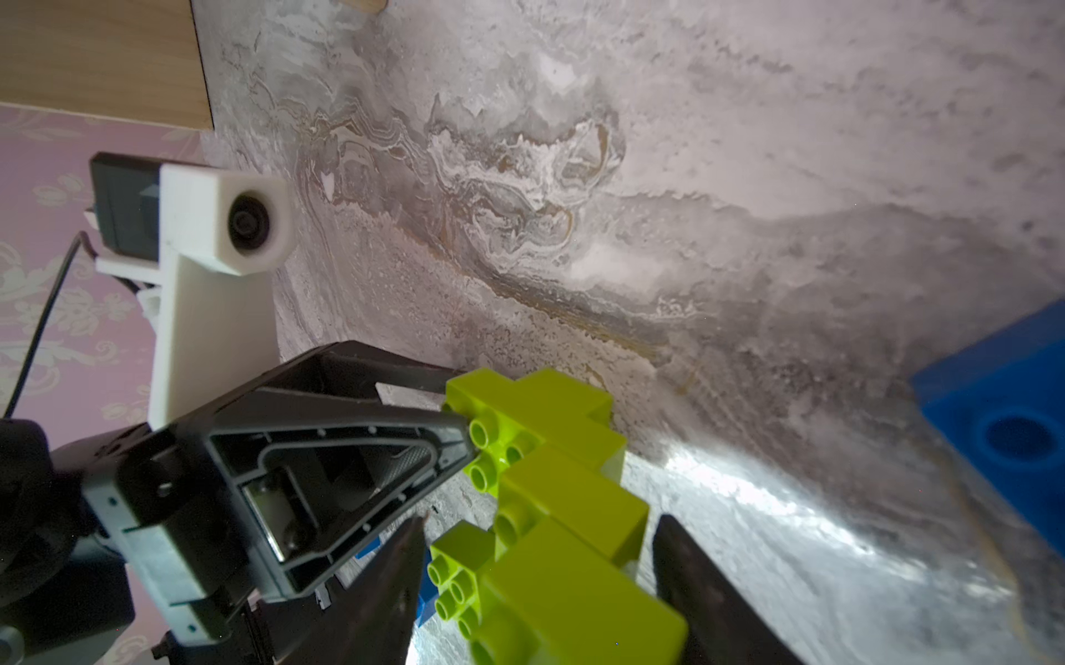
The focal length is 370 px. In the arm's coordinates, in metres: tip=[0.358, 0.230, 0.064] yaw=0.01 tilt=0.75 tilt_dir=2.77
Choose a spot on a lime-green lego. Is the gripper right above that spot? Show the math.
Lime-green lego: pixel (545, 488)
Where the gripper would land: (535, 538)
Error right in the image ≈ 0.003 m
Error up in the image ≈ 0.014 m
Image right, in the arm's axes = (cos(yaw), sin(yaw)) = (cos(0.01), sin(0.01)) = (1.000, 0.010)
Image up, in the arm's axes = (-sin(yaw), cos(yaw)) = (-0.010, 1.000)
Move = error right × image right + error up × image up = 0.003 × (1.000, 0.010) + 0.014 × (-0.010, 1.000) = (0.003, 0.014) m
Goal = tip + move = (0.358, 0.230) + (0.003, 0.014) = (0.361, 0.244) m
Distance to move = √(0.003² + 0.014²) = 0.014 m
Lined up (within 0.02 m)? 0.014 < 0.02, so yes
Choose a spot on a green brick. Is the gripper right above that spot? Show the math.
Green brick: pixel (530, 412)
Where the gripper would land: (535, 538)
Error right in the image ≈ -0.020 m
Error up in the image ≈ 0.019 m
Image right, in the arm's axes = (cos(yaw), sin(yaw)) = (cos(0.01), sin(0.01)) = (1.000, 0.010)
Image up, in the arm's axes = (-sin(yaw), cos(yaw)) = (-0.010, 1.000)
Move = error right × image right + error up × image up = -0.020 × (1.000, 0.010) + 0.019 × (-0.010, 1.000) = (-0.020, 0.019) m
Goal = tip + move = (0.358, 0.230) + (-0.020, 0.019) = (0.338, 0.249) m
Distance to move = √((-0.020)² + 0.019²) = 0.028 m
Lined up (within 0.02 m)? 0.028 ≥ 0.02, so no
